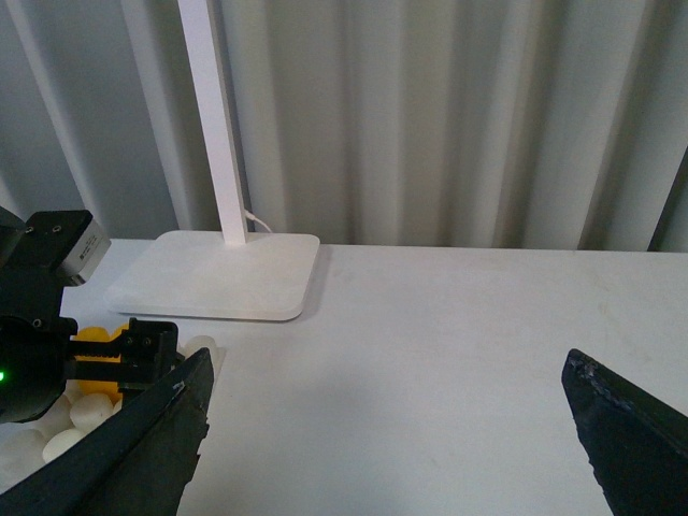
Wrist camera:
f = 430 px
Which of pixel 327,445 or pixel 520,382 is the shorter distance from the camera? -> pixel 327,445
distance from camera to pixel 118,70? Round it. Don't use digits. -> fifty-four centimetres
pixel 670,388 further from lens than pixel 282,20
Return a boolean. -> false
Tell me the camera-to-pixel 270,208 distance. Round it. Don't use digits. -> fifty-eight centimetres
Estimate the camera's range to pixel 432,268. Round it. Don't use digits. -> fifty-one centimetres
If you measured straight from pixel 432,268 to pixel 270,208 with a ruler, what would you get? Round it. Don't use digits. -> twenty-three centimetres
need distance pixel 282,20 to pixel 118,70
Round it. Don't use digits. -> twenty-two centimetres
